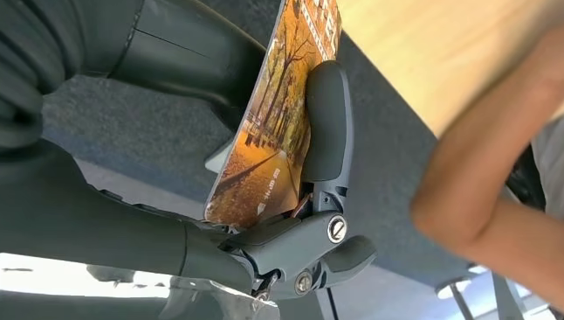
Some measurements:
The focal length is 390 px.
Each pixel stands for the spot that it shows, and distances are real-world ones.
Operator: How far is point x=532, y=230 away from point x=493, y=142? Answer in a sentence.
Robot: The Euclidean distance from point x=532, y=230 to point x=493, y=142 measures 13.6 centimetres.
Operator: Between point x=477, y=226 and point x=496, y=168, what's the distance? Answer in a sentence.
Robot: The Euclidean distance from point x=477, y=226 to point x=496, y=168 measures 7.9 centimetres.
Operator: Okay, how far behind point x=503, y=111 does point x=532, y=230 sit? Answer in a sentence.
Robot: The camera's distance to point x=532, y=230 is greater than its distance to point x=503, y=111 by 6.7 centimetres.
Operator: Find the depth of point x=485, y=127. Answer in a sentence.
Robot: The distance from the camera to point x=485, y=127 is 38.7 centimetres.
